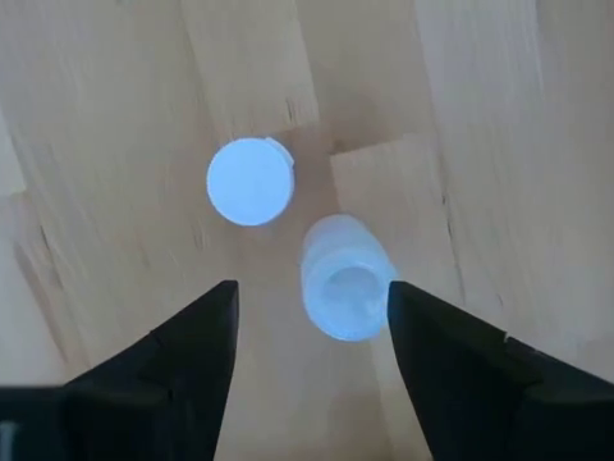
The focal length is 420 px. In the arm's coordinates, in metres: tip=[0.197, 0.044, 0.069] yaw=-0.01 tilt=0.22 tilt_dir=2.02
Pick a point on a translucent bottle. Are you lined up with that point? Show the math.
Translucent bottle: pixel (344, 278)
Where the gripper would land: (316, 275)
Offset right in the picture ≈ 0.009 m
Offset up in the picture ≈ 0.000 m
Picture right, in the arm's axes = (cos(yaw), sin(yaw)) = (cos(-0.01), sin(-0.01)) = (1.000, -0.010)
Picture up, in the arm's axes = (-sin(yaw), cos(yaw)) = (0.010, 1.000)
Move = offset right × picture right + offset up × picture up = 0.009 × (1.000, -0.010) + 0.000 × (0.010, 1.000) = (0.009, 0.000) m
Target = tip + move = (0.197, 0.044) + (0.009, 0.000) = (0.206, 0.044) m
Distance to move = √(0.009² + 0.000²) = 0.009 m
Lined up (within 0.02 m)? 0.009 < 0.02, so yes
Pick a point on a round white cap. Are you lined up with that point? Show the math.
Round white cap: pixel (250, 181)
Where the gripper would land: (316, 275)
Offset right in the picture ≈ -0.020 m
Offset up in the picture ≈ 0.030 m
Picture right, in the arm's axes = (cos(yaw), sin(yaw)) = (cos(-0.01), sin(-0.01)) = (1.000, -0.010)
Picture up, in the arm's axes = (-sin(yaw), cos(yaw)) = (0.010, 1.000)
Move = offset right × picture right + offset up × picture up = -0.020 × (1.000, -0.010) + 0.030 × (0.010, 1.000) = (-0.020, 0.030) m
Target = tip + move = (0.197, 0.044) + (-0.020, 0.030) = (0.177, 0.074) m
Distance to move = √((-0.020)² + 0.030²) = 0.036 m
Lined up (within 0.02 m)? 0.036 ≥ 0.02, so no
